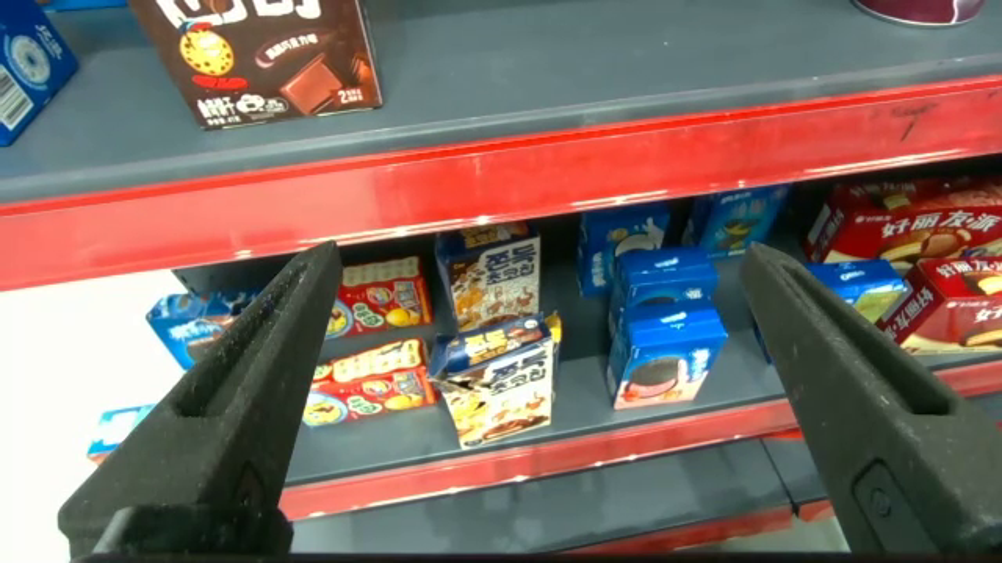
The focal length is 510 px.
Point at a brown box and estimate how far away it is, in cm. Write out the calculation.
Location: (266, 60)
Edge pixels: (165, 64), (371, 64)
Apparent span = 371 - 165 = 206 px
Physical span ≈ 8.6 cm
Depth = focal length × physical span / apparent span = 510 × 8.6 / 206 = 21.3 cm
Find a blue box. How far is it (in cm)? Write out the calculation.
Location: (623, 229)
Edge pixels: (578, 255), (660, 244)
Apparent span = √((660 - 578)² + (255 - 244)²) = 83 px
Physical span ≈ 9.6 cm
Depth = focal length × physical span / apparent span = 510 × 9.6 / 83 = 59.0 cm
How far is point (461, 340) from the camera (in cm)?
44.1
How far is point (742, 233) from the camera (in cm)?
64.5
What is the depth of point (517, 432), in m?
0.533
